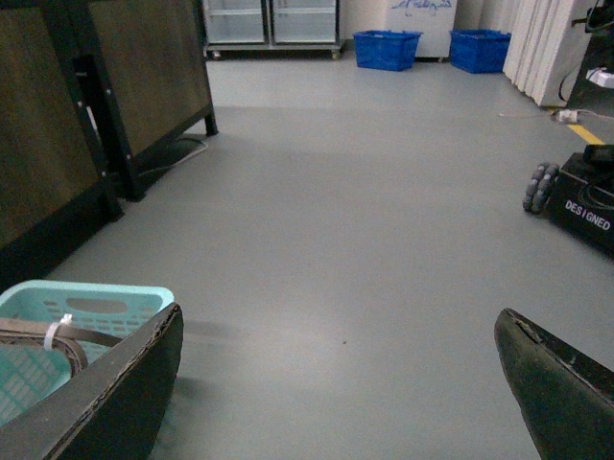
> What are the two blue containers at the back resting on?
The grey floor
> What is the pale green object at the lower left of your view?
A plastic basket
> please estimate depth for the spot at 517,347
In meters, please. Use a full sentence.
The distance from the camera to the spot at 517,347 comes out to 0.089m.
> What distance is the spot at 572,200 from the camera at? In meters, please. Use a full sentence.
Measured from the camera, the spot at 572,200 is 1.059m away.
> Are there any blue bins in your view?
Yes, there are.
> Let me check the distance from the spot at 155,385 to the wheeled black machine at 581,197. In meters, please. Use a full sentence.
The segment joining the spot at 155,385 and the wheeled black machine at 581,197 has a length of 1.234m.
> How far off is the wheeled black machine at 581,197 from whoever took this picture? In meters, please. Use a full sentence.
The range from the camera to the wheeled black machine at 581,197 is 1.030m.
